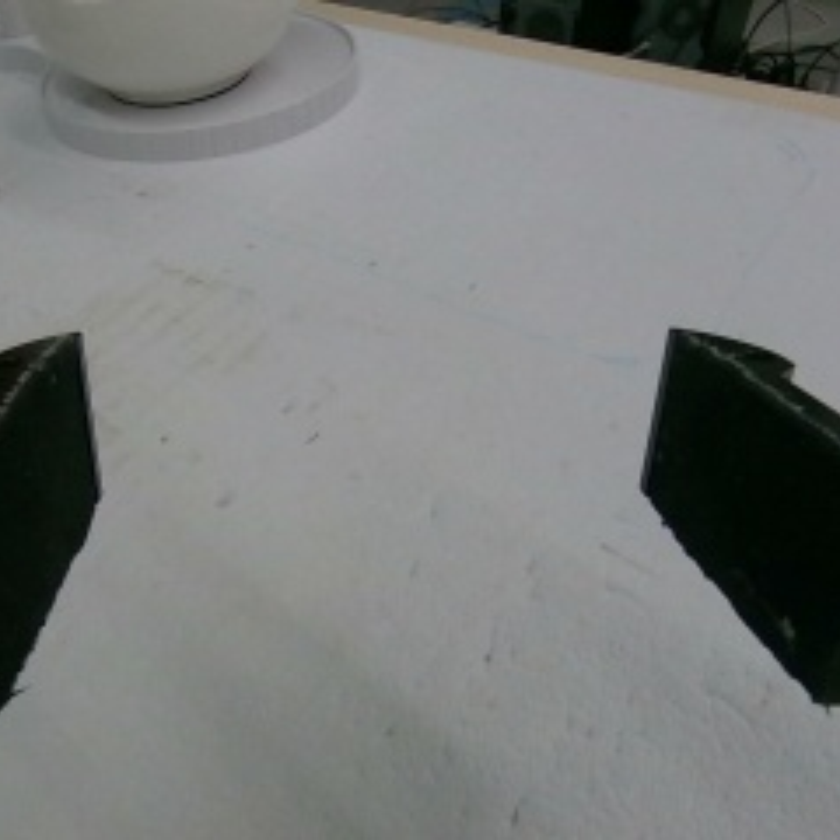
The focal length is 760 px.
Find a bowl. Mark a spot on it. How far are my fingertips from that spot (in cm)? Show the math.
Where the fingertips would meet: pixel (370, 463), depth ≈ 11.2 cm
Bowl: pixel (166, 50), depth ≈ 33.0 cm
Forward = object depth - fingertip depth = 33.0 - 11.2 = 21.8 cm
Right of the fingertips ≈ -7.2 cm
Down from the fingertips ≈ -16.7 cm
Total distance = √(forward² + right² + down²) = √(21.8² + (-7.2)² + (-16.7)²) = 28.4 cm
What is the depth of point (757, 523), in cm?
8.7
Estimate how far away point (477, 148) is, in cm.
33.5
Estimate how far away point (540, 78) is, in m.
0.38
